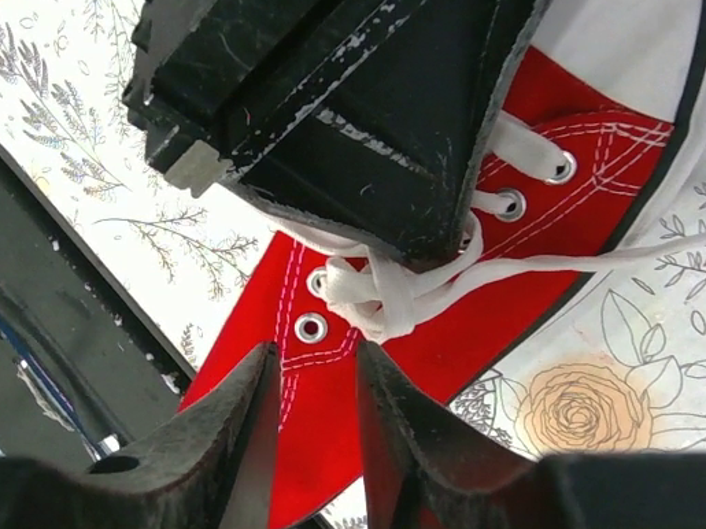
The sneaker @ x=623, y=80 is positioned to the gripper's right.
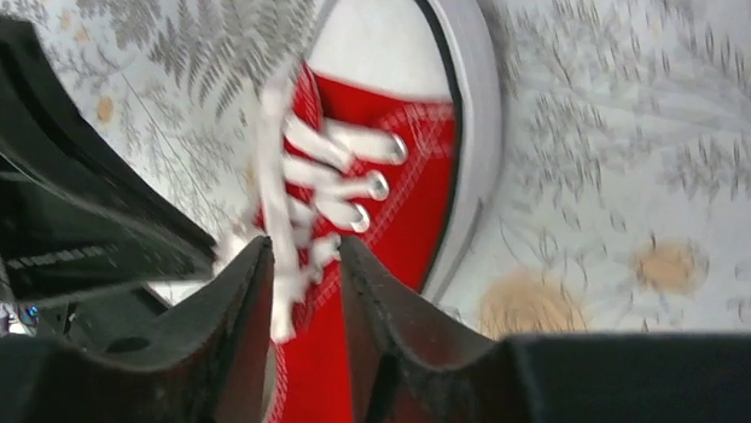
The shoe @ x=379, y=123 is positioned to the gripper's right.
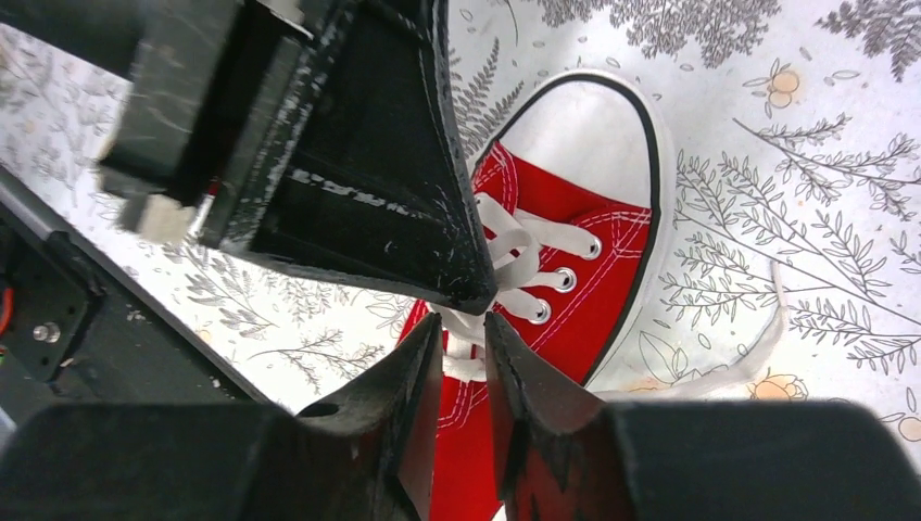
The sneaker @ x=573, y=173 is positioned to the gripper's right.
